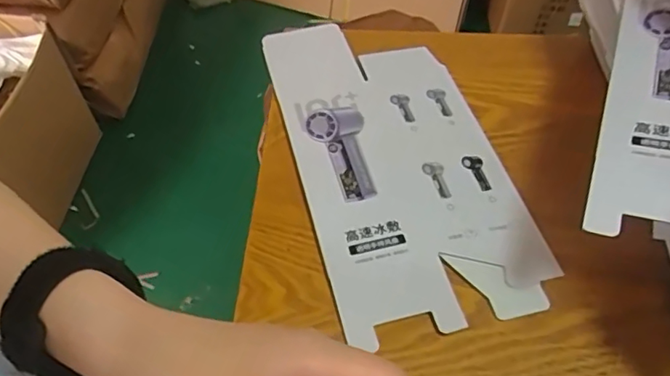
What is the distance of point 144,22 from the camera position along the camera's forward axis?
5.133 ft

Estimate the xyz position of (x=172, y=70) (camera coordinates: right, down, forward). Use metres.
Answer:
(-0.456, -0.332, 1.568)

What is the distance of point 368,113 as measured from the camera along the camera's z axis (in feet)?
1.369

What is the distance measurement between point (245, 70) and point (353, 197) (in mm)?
1220

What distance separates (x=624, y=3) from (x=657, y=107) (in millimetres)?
98

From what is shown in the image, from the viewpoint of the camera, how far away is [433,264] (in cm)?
34.2

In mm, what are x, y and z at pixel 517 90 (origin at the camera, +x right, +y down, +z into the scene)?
(145, -78, 443)

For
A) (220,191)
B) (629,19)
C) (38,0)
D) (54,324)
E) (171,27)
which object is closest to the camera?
(54,324)

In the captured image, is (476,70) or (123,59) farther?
(123,59)

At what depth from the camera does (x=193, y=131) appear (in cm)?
149.4

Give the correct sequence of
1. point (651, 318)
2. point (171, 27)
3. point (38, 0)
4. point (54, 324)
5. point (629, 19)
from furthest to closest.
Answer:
point (171, 27), point (38, 0), point (629, 19), point (651, 318), point (54, 324)

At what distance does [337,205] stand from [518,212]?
0.119m

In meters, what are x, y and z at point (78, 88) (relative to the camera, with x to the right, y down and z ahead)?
(-0.594, -0.229, 1.291)

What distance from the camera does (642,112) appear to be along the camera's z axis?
317 millimetres

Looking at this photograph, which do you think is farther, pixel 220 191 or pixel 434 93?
pixel 220 191

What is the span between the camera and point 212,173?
1.451 m

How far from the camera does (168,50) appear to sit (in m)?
1.582

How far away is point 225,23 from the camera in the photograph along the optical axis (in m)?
1.617

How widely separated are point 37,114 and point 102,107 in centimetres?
14.5

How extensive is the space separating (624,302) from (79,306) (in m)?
0.290

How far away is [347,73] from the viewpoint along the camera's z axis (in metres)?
0.443

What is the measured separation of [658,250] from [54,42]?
4.062 feet
